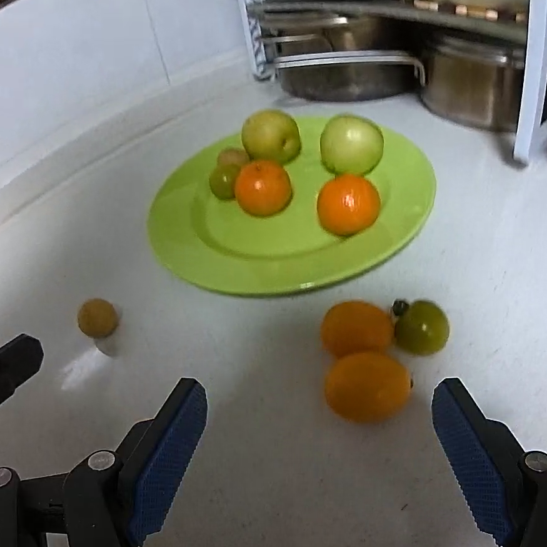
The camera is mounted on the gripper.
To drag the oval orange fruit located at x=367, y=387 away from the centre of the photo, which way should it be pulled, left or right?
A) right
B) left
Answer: A) right
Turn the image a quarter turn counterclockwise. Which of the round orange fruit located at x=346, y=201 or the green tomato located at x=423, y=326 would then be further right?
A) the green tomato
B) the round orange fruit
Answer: A) the green tomato
